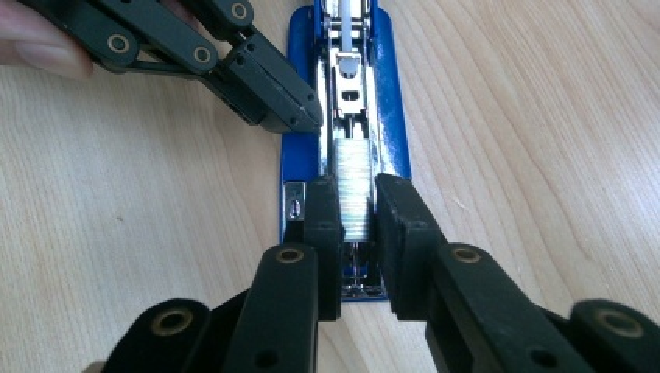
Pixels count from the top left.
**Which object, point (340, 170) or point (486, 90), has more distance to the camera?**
point (486, 90)

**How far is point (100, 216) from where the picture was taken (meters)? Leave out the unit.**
0.146

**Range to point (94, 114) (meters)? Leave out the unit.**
0.153

